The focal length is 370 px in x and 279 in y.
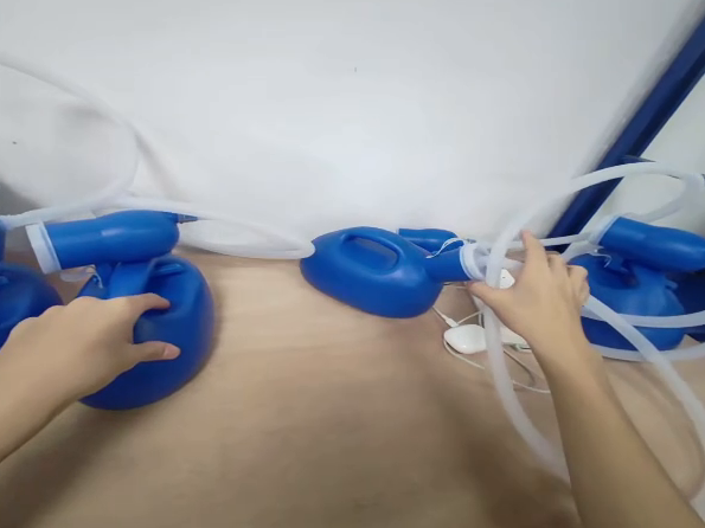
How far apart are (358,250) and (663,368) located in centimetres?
38.4

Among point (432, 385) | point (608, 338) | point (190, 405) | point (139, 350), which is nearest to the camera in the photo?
point (139, 350)

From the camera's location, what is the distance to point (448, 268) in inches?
18.95

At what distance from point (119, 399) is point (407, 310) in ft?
1.13

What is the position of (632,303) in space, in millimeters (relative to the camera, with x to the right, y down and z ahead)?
(360, 64, 522)

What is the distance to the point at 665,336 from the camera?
0.48 metres

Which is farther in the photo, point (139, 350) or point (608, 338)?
point (608, 338)

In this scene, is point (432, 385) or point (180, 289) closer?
point (180, 289)

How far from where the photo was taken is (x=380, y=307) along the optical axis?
1.670 feet

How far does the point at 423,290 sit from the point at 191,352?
29.5 cm

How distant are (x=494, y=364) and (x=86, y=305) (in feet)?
1.22

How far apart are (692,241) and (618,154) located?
0.27 meters

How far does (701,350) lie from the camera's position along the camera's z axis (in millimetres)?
485

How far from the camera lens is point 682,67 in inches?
21.11

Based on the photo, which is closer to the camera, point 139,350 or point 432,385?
point 139,350

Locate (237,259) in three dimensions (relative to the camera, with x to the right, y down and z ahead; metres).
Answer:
(-0.189, -0.012, 0.583)

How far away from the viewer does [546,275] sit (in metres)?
0.37

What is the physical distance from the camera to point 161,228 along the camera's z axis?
358mm

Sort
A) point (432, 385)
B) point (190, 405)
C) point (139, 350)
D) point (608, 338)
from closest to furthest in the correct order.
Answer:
point (139, 350), point (190, 405), point (432, 385), point (608, 338)

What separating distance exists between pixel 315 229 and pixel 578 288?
428 mm

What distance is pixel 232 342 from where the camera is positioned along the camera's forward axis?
43.1 cm

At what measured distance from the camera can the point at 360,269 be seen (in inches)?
19.59

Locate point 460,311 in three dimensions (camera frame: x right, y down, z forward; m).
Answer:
(0.145, 0.083, 0.531)
